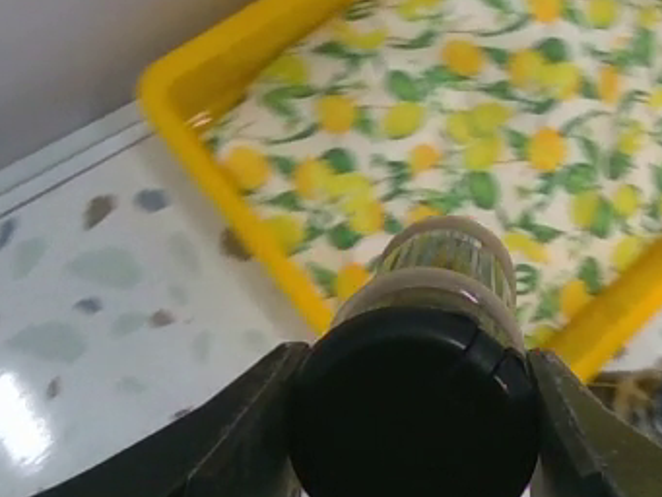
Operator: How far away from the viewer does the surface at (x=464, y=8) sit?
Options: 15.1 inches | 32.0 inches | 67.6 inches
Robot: 15.1 inches
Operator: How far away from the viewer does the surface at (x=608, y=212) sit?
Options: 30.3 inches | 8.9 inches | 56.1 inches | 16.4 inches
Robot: 16.4 inches
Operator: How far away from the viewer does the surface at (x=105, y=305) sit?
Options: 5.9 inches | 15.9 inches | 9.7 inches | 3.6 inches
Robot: 15.9 inches
